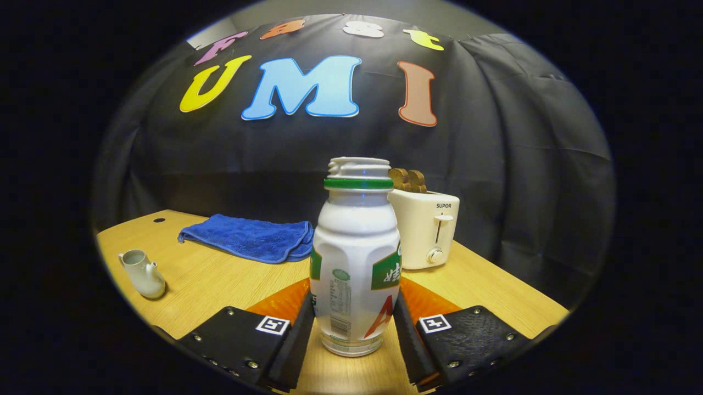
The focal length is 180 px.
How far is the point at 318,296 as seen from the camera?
9.2 cm

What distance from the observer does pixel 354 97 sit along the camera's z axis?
0.43 meters

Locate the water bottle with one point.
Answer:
[353,263]

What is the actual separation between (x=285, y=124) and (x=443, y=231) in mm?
485

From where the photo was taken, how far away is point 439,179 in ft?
1.71

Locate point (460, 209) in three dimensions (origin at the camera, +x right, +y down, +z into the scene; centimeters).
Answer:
(37.1, 3.0, 52.5)

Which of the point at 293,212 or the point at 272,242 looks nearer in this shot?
the point at 272,242

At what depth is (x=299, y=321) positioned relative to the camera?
0.07 m

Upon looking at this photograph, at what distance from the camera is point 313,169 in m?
0.46

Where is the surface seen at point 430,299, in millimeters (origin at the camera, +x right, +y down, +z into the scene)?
(51, 72, 91)

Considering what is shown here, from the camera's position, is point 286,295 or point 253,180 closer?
point 286,295

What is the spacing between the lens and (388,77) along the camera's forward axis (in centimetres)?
43.6

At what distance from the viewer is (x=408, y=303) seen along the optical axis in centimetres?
9.1

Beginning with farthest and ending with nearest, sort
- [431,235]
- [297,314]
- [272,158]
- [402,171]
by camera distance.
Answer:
[272,158]
[402,171]
[431,235]
[297,314]

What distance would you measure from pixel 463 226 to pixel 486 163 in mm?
273

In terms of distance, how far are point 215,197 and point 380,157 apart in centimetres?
53.7

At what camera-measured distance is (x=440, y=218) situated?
0.26 metres

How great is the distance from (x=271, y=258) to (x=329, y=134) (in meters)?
0.38

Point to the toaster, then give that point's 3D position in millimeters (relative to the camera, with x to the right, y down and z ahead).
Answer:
[425, 227], at (122, 50, 272)
